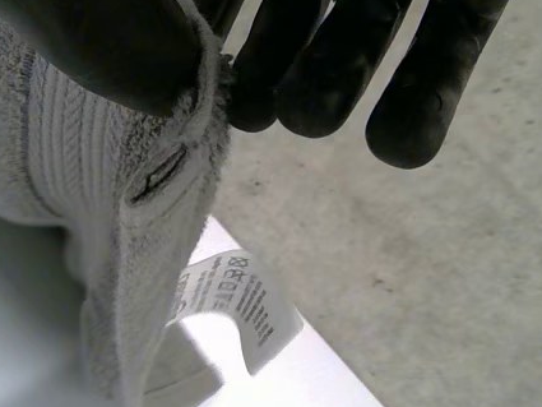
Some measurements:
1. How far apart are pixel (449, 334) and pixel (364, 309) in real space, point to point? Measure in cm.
The real-world distance between pixel (449, 334) and pixel (364, 309) is approximately 10.5 cm.
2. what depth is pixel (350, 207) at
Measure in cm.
From where the picture was taken, pixel (350, 207) is about 65.3 cm away.
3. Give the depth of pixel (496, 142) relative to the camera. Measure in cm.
Pixel (496, 142) appears at a camera distance of 59.3 cm.
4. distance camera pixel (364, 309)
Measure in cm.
The z-distance from the camera to pixel (364, 309) is 66.2 cm.
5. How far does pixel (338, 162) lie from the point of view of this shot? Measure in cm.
The range from the camera to pixel (338, 162) is 65.1 cm.
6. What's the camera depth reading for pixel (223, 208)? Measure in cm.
The z-distance from the camera to pixel (223, 208) is 70.5 cm.
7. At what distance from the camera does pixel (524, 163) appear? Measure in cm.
The z-distance from the camera to pixel (524, 163) is 58.7 cm.
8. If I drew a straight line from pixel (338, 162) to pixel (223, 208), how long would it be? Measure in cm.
distance from pixel (338, 162) to pixel (223, 208) is roughly 17.3 cm
